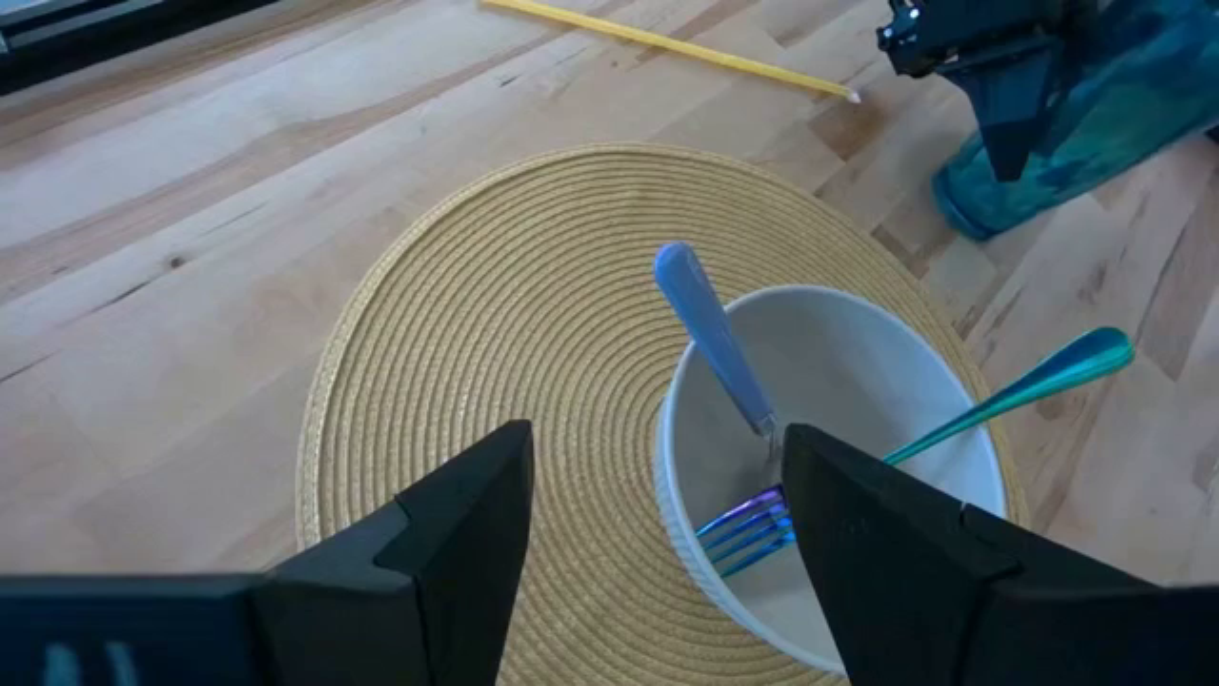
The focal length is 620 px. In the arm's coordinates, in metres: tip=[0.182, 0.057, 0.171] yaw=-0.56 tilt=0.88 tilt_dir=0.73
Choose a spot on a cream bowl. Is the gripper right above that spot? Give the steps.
Cream bowl: pixel (854, 376)
Going straight down, the gripper lands at: (499, 587)
Offset right in the image: about 0.167 m
Offset up in the image: about 0.104 m
Image right, in the arm's axes = (cos(yaw), sin(yaw)) = (cos(-0.56), sin(-0.56)) = (0.847, -0.531)
Image up, in the arm's axes = (-sin(yaw), cos(yaw)) = (0.531, 0.847)
Move = offset right * image right + offset up * image up = 0.167 * (0.847, -0.531) + 0.104 * (0.531, 0.847) = (0.197, -0.001) m
New position = tip + move = (0.182, 0.057) + (0.197, -0.001) = (0.379, 0.056) m
Length of the move = sqrt(0.197^2 + (-0.001)^2) = 0.197 m
Lined up (within 0.02 m)? 0.197 >= 0.02, so no
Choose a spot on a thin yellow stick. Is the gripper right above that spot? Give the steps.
Thin yellow stick: pixel (665, 46)
Going straight down, the gripper lands at: (499, 587)
Offset right in the image: about 0.086 m
Offset up in the image: about 0.379 m
Image right, in the arm's axes = (cos(yaw), sin(yaw)) = (cos(-0.56), sin(-0.56)) = (0.847, -0.531)
Image up, in the arm's axes = (-sin(yaw), cos(yaw)) = (0.531, 0.847)
Move = offset right * image right + offset up * image up = 0.086 * (0.847, -0.531) + 0.379 * (0.531, 0.847) = (0.274, 0.275) m
New position = tip + move = (0.182, 0.057) + (0.274, 0.275) = (0.456, 0.332) m
Length of the move = sqrt(0.274^2 + 0.275^2) = 0.388 m
Lined up (within 0.02 m)? 0.388 >= 0.02, so no
